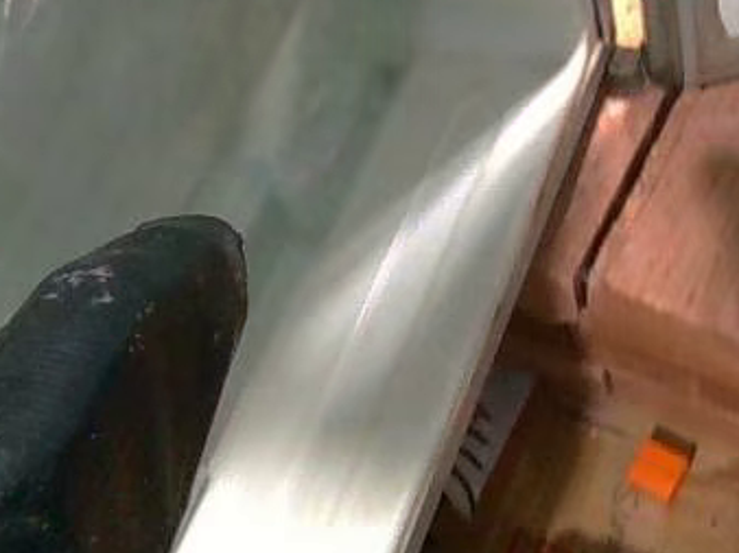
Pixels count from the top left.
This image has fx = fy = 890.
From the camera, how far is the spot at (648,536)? 56.4 cm
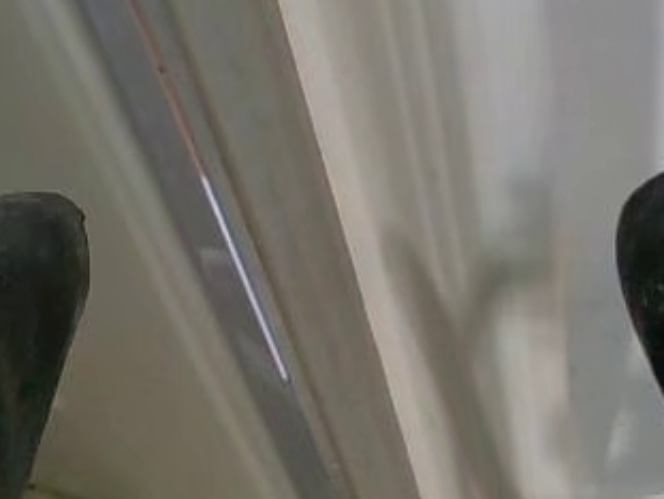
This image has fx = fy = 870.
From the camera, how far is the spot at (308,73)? 20.3 cm
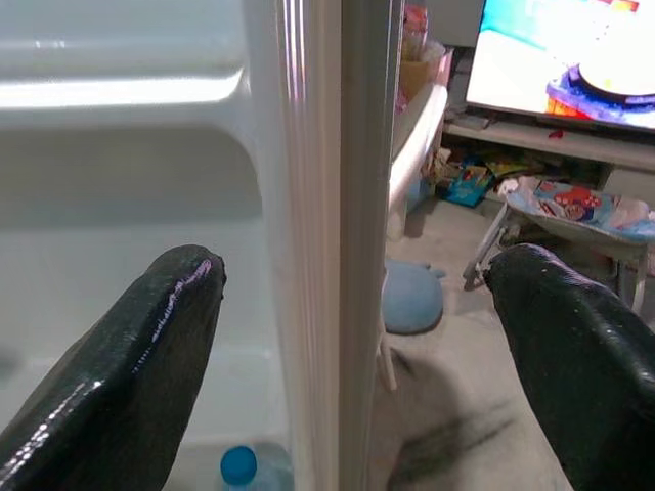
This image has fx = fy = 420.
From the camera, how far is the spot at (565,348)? 7.3 cm
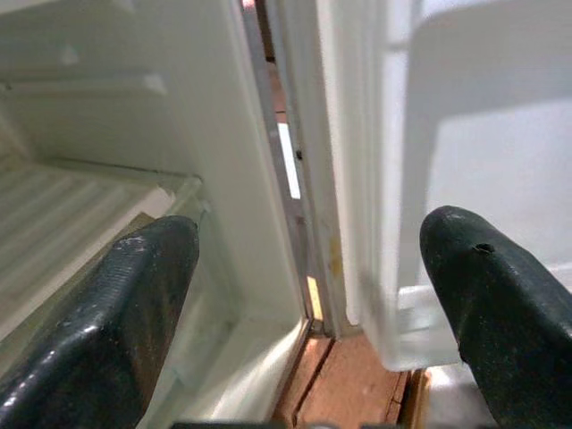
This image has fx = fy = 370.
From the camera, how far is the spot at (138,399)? 6.8 cm
